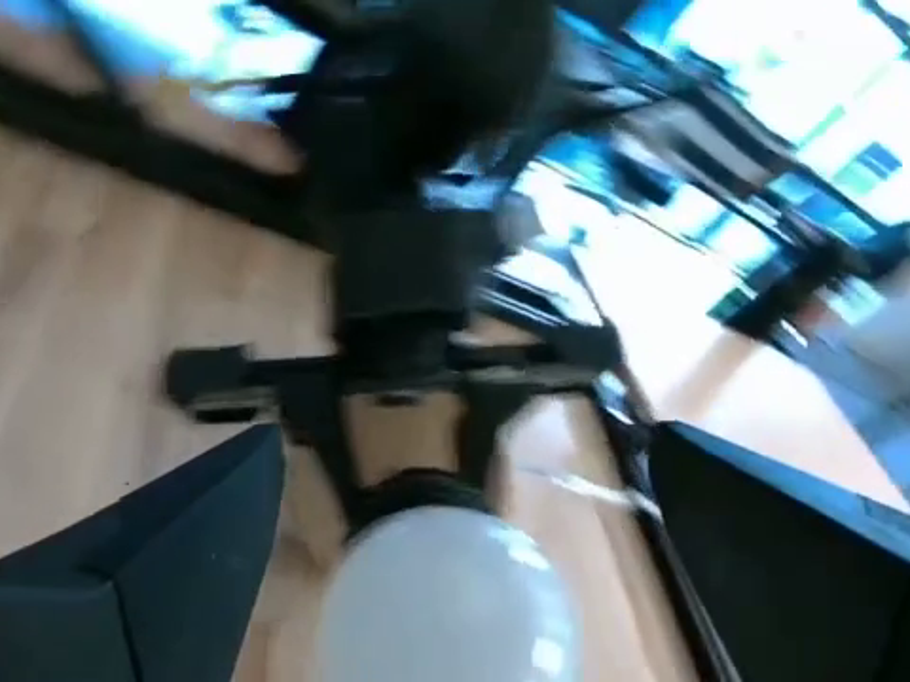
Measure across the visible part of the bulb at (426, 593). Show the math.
Real size ≈ 5.3 cm
Edges: (327, 593), (567, 593)
Size in the image = 567 - 327 = 240 px
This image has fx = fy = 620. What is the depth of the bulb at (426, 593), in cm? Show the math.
Depth = focal length * real size / size in the image = 620 * 5.3 / 240 = 13.7 cm
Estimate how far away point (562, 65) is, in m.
0.221
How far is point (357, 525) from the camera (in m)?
0.206
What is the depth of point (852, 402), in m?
3.839
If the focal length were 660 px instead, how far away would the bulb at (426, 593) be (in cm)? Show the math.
Depth = focal length * real size / size in the image = 660 * 5.3 / 240 = 14.6 cm
